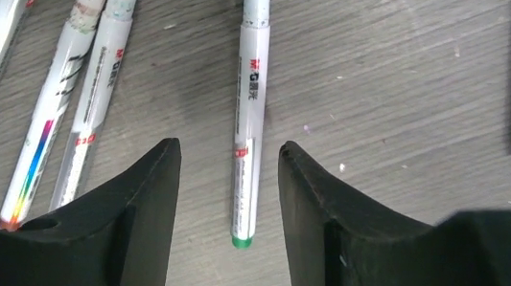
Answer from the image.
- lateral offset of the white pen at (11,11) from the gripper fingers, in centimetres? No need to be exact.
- Maybe 7 cm to the left.
